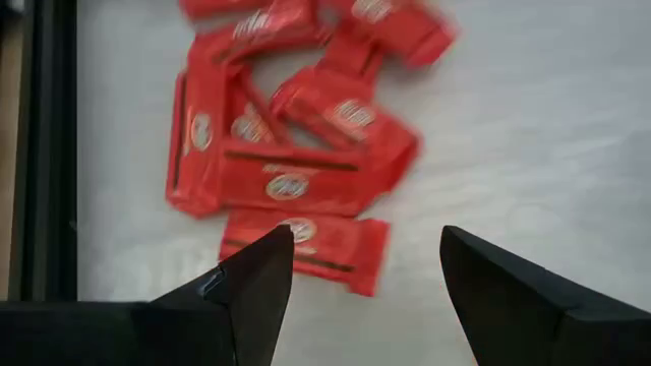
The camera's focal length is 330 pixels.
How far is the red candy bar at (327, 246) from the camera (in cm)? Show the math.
Actual size ≈ 8.1 cm
Edge pixels: (228, 223), (381, 260)
Size in the image = √((381 - 228)² + (260 - 223)²) = 157 px
Depth = focal length · actual size / size in the image = 330 · 8.1 / 157 = 17.0 cm
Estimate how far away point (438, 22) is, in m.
0.178
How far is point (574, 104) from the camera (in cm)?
18.2
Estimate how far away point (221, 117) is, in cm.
17.8
